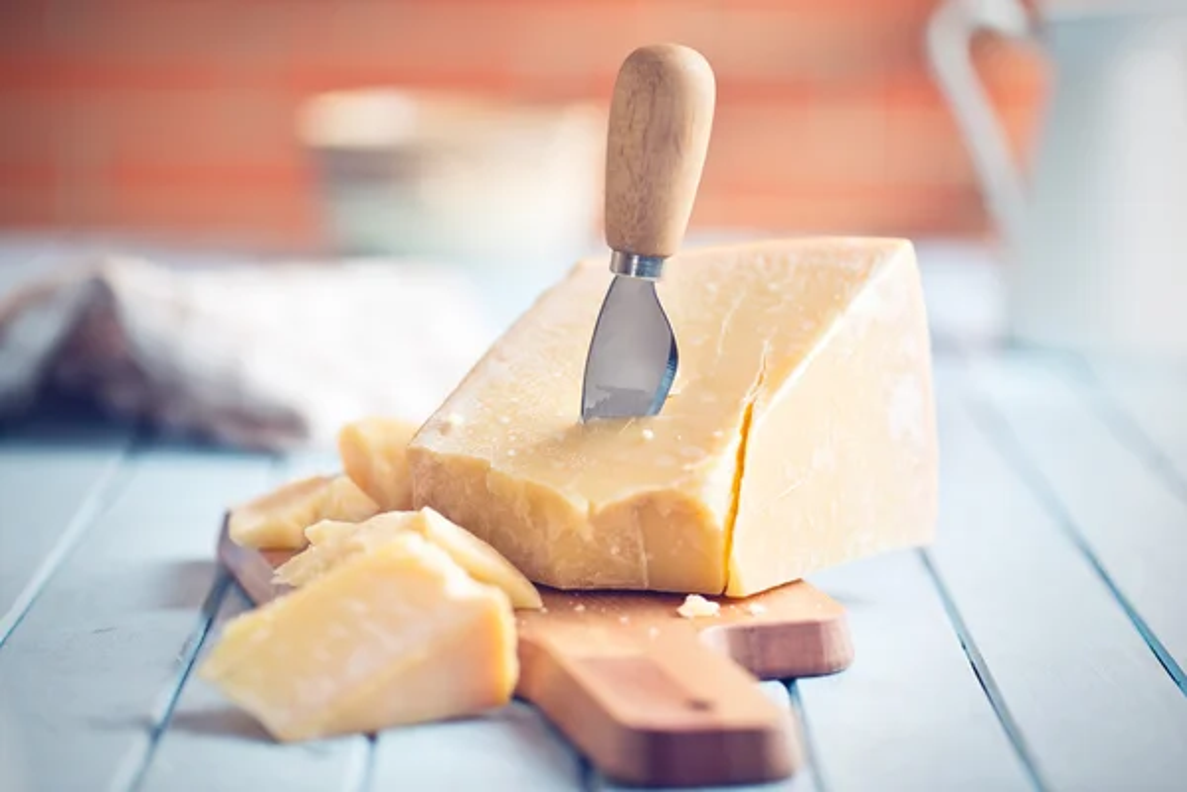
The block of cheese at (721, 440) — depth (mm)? 746 mm
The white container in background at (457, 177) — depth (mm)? 1288 mm
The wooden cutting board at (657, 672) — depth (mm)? 685 mm
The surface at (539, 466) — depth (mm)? 750 mm
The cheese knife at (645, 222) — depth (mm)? 747 mm
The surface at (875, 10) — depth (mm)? 1545 mm
